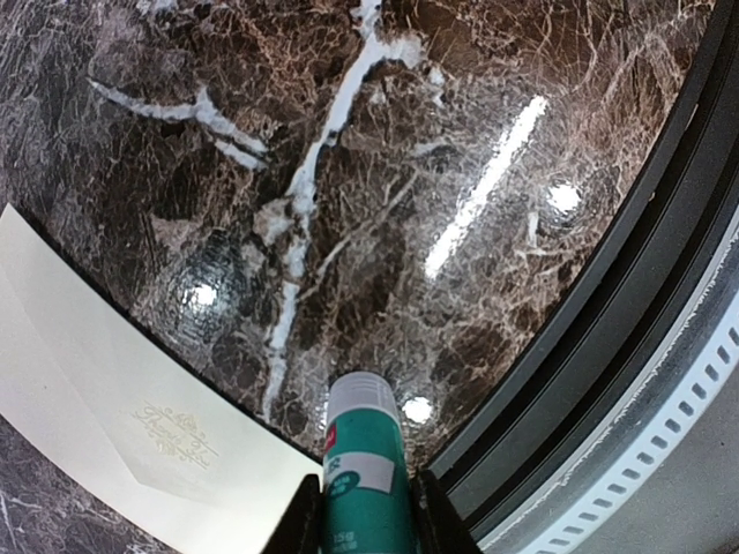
(1) what is distance of the white slotted strip at [681, 414] to the camera
Solution: about 144 mm
(2) For this photo, is the teal glue stick at [367, 462] or the black rail at [602, 335] closer to the camera?
Solution: the teal glue stick
(3) Checking: how far is pixel [602, 358] from my camera right now?
Solution: about 135 mm
